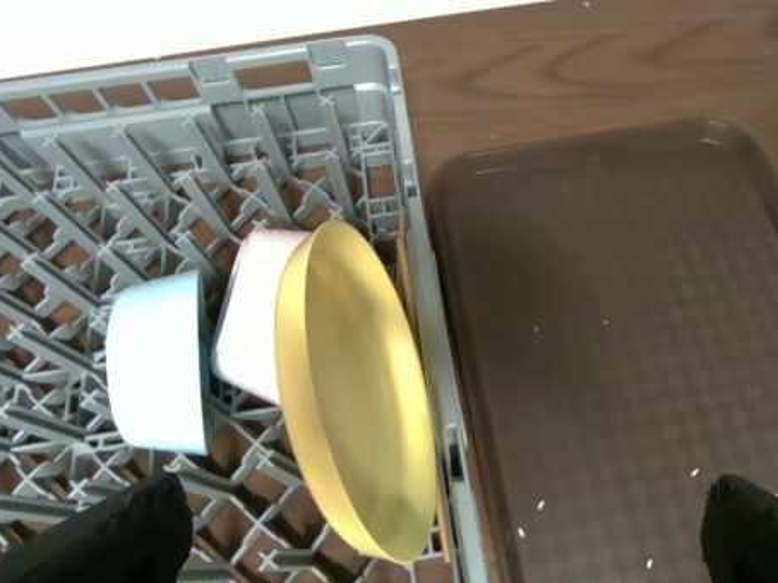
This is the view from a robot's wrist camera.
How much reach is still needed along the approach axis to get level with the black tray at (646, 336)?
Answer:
12.1 in forward.
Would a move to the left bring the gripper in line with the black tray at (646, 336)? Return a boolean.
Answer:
False
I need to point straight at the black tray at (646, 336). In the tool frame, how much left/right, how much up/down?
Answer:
6.3 in right; 5.4 in down.
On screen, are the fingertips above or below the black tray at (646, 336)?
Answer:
Below.
